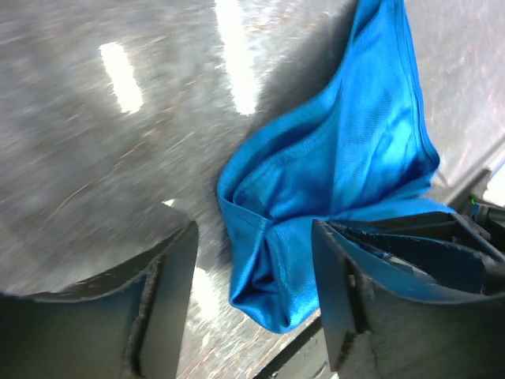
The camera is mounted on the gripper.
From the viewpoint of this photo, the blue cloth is 8 inches away.
